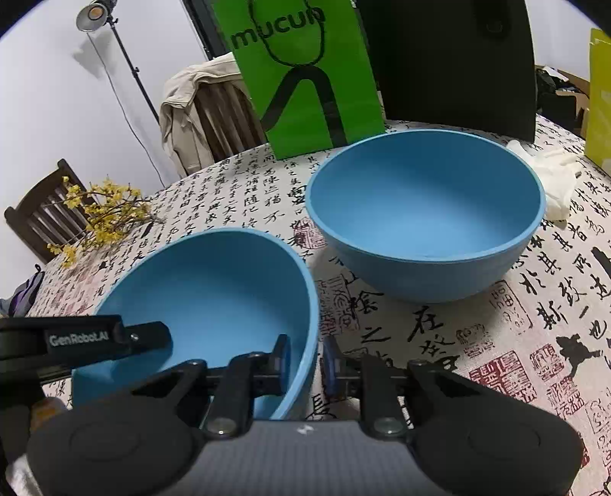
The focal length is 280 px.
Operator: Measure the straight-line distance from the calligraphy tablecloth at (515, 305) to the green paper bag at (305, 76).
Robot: The direct distance between the calligraphy tablecloth at (515, 305) and the green paper bag at (305, 76) works out to 35.7 cm.
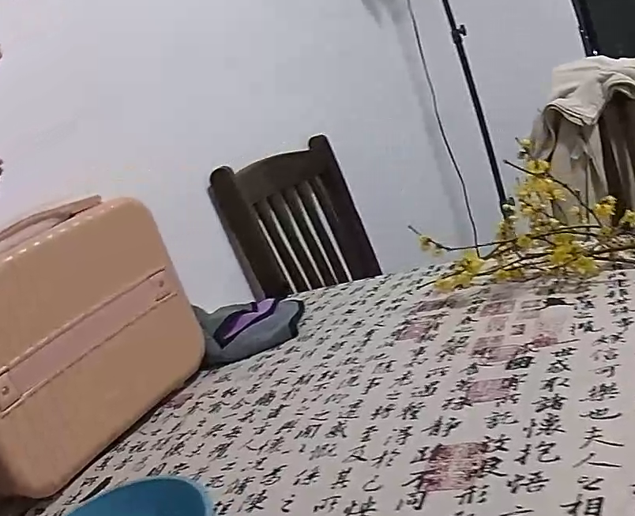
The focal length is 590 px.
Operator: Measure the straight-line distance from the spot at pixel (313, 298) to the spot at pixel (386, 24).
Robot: The direct distance between the spot at pixel (313, 298) and the spot at pixel (386, 24) works out to 137.6 cm.
